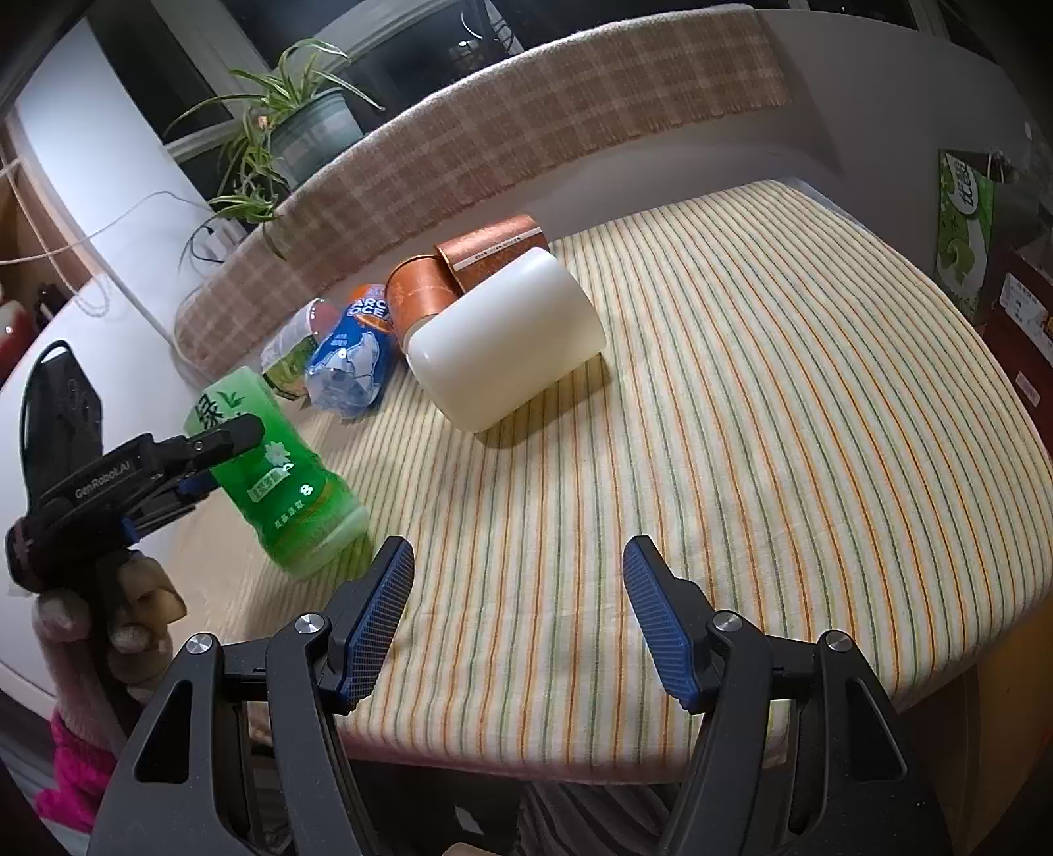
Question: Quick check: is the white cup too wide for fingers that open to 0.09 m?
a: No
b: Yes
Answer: a

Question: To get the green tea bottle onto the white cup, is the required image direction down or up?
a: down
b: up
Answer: b

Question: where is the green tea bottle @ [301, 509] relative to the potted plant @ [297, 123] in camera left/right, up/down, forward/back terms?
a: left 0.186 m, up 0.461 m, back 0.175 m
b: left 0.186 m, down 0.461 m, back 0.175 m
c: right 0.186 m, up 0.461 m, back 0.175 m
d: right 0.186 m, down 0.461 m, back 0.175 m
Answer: d

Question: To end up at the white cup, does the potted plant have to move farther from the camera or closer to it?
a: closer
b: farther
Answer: a

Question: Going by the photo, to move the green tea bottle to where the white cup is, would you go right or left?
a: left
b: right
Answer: b

